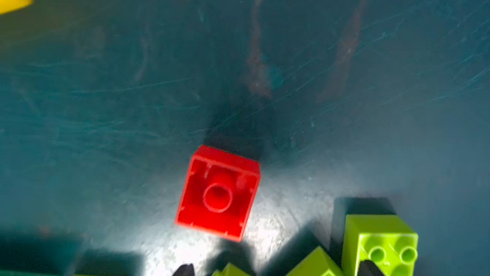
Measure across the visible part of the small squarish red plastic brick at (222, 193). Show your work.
Actual span ≈ 3.3 cm
Edges: (185, 183), (252, 202)
Apparent span = √((252 - 185)² + (202 - 183)²) = 70 px
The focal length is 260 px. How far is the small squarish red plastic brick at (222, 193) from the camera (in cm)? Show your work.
Distance from the camera = focal length × actual span / apparent span = 260 × 3.3 / 70 = 12.3 cm
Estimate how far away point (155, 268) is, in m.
0.15
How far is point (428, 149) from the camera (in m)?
0.15
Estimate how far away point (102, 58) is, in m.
0.13
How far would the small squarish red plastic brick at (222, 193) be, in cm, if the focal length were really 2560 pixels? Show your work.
Distance from the camera = focal length × actual span / apparent span = 2560 × 3.3 / 70 = 120.7 cm
